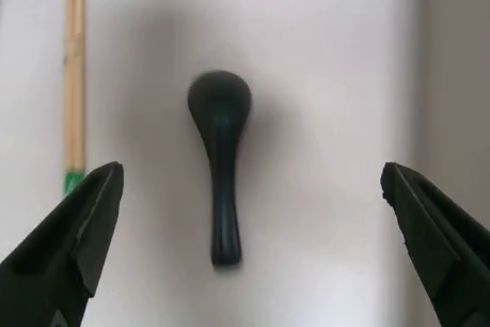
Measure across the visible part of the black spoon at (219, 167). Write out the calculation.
Real size ~ 14.6 cm
Endpoints: (219, 71), (219, 265)
Apparent size = 265 - 71 = 194 px
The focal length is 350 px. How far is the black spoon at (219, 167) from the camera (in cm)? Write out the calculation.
Distance = focal length * real size / apparent size = 350 * 14.6 / 194 = 26.3 cm
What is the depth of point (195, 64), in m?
0.27
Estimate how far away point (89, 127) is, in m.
0.26
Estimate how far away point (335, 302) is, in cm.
25.9
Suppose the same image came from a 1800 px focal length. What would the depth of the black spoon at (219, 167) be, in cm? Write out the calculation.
Distance = focal length * real size / apparent size = 1800 * 14.6 / 194 = 135.5 cm
